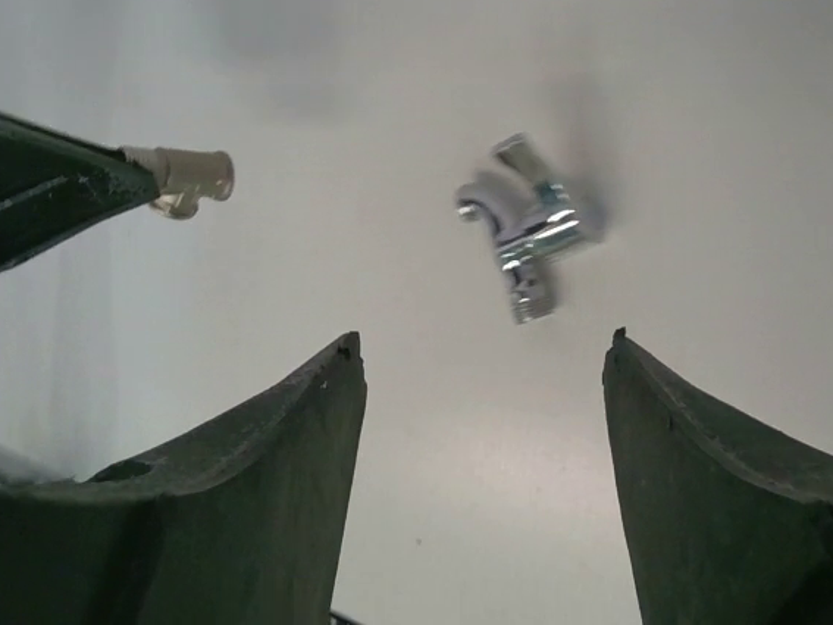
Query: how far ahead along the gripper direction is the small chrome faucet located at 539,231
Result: 0.122 m
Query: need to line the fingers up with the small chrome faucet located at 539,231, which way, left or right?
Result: right
